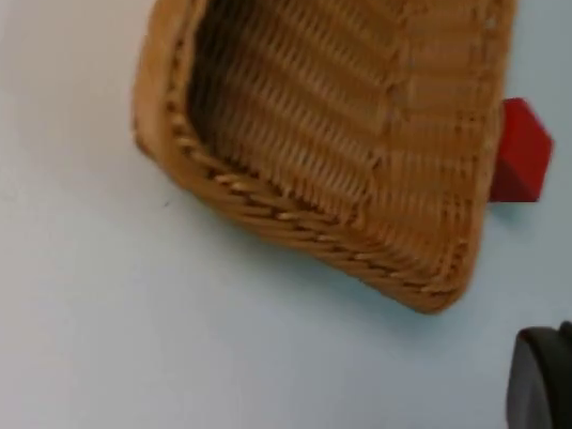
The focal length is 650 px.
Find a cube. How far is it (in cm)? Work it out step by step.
Location: (523, 152)
Endpoints: (517, 201), (530, 107)
Size in the image = √((530 - 517)² + (201 - 107)²) = 95 px
Actual size ≈ 6.2 cm
Distance = focal length · actual size / size in the image = 650 · 6.2 / 95 = 42.4 cm
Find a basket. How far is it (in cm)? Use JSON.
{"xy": [344, 97], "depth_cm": 36.4}
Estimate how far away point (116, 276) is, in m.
0.272
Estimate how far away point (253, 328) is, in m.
0.318
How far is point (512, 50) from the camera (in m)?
0.531
